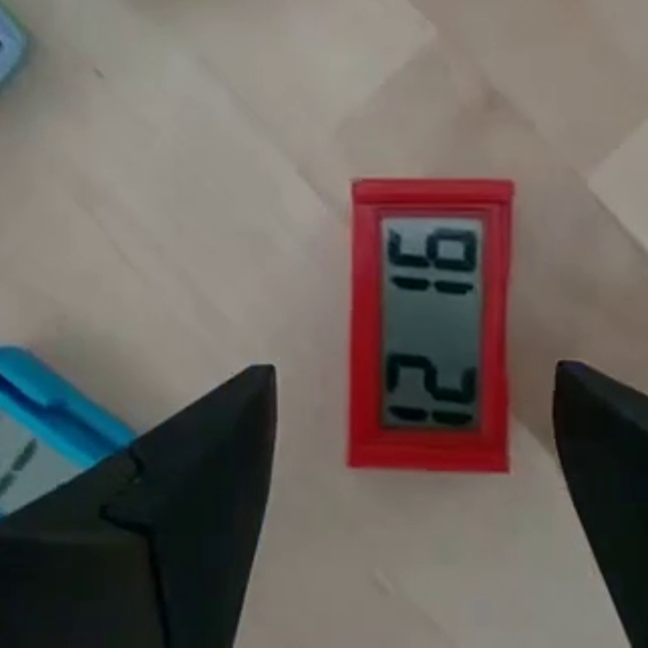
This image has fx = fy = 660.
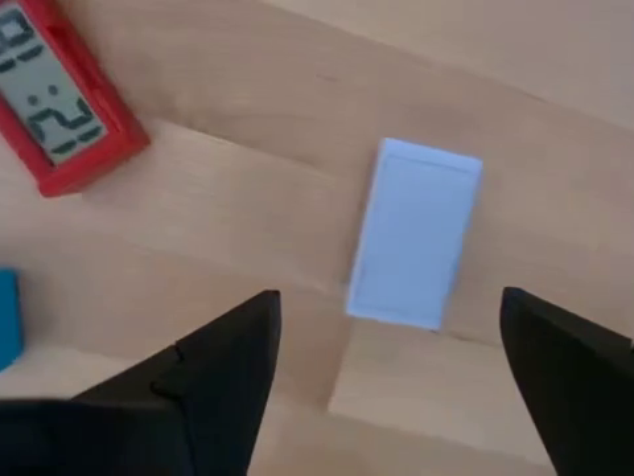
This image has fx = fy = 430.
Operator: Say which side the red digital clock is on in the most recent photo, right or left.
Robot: left
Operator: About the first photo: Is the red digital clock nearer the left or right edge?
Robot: right
